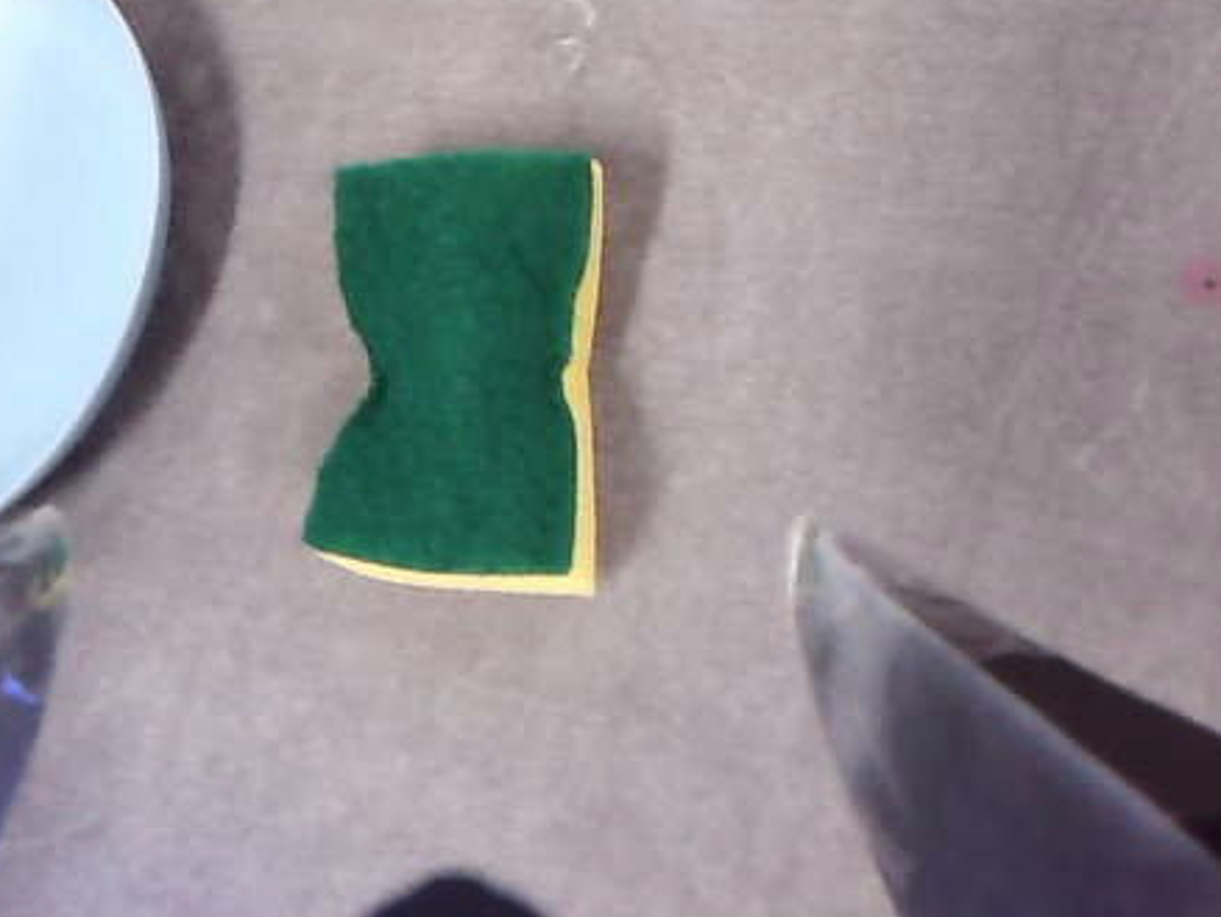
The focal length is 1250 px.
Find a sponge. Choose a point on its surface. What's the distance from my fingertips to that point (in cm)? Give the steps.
Where the fingertips would meet: at (433, 553), depth ≈ 13.4 cm
Sponge: at (458, 466), depth ≈ 28.5 cm
Ahead = object depth - fingertip depth = 28.5 - 13.4 = 15.1 cm
Right of the fingertips ≈ 0.5 cm
Down from the fingertips ≈ 1.0 cm
Straight-line distance = sqrt(ahead^2 + right^2 + down^2) = sqrt(15.1^2 + 0.5^2 + 1.0^2) = 15.1 cm
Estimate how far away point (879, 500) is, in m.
0.28
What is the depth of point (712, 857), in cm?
6.7
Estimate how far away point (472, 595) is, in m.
0.31
